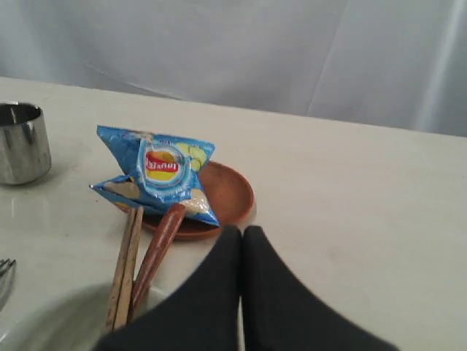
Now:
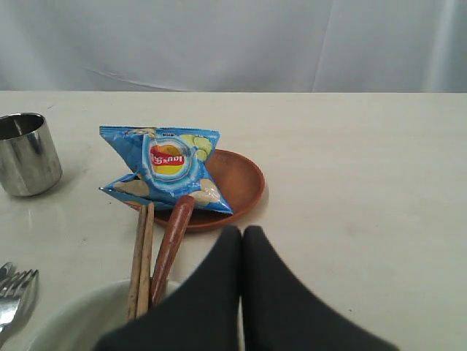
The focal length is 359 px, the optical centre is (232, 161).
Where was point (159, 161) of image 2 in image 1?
[153, 167]
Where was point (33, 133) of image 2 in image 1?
[28, 123]
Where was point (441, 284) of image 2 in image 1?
[416, 318]
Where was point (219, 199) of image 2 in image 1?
[207, 211]
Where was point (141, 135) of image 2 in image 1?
[138, 139]
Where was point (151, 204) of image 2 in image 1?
[140, 207]
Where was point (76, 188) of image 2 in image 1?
[64, 183]
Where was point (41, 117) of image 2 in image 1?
[39, 109]
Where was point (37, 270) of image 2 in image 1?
[15, 261]
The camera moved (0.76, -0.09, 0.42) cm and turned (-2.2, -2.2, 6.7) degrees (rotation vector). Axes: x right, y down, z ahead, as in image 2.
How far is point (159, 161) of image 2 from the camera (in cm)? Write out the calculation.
In image 1: (153, 167)
Lens distortion: small
Without the rotation = (153, 167) rotated by (2.2, 2.2, -6.7) degrees = (168, 162)
Shift in x = 168 - 159 = 9 px, too small to triangulate
Depth ≈ 36.3 cm
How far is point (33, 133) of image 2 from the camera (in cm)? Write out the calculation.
In image 1: (28, 123)
Lens distortion: small
Without the rotation = (28, 123) rotated by (2.2, 2.2, -6.7) degrees = (41, 133)
Shift in x = 41 - 33 = 8 px, too small to triangulate
Depth ≈ 39.1 cm
